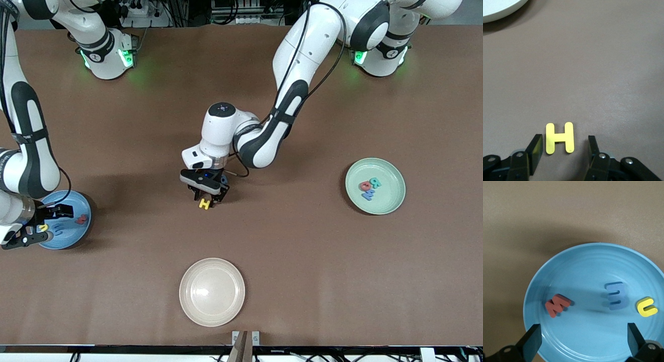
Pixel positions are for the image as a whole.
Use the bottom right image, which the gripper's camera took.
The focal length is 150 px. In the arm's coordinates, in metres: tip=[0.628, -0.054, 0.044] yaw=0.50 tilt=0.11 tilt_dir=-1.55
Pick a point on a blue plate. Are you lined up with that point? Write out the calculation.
Blue plate: at (586, 261)
Going straight down, the gripper lands at: (588, 307)
Gap right in the picture ≈ -0.001 m
Gap up in the picture ≈ 0.065 m
Picture right, in the arm's axes = (cos(yaw), sin(yaw)) = (cos(0.50), sin(0.50)) = (0.878, 0.479)
Picture up, in the arm's axes = (-sin(yaw), cos(yaw)) = (-0.479, 0.878)
Move = gap right · picture right + gap up · picture up = -0.001 · (0.878, 0.479) + 0.065 · (-0.479, 0.878) = (-0.032, 0.057) m
Goal = tip + move = (0.628, -0.054) + (-0.032, 0.057) = (0.596, 0.003) m
Length of the move = √((-0.032)² + 0.057²) = 0.065 m
Lined up (within 0.02 m)? 0.065 ≥ 0.02, so no
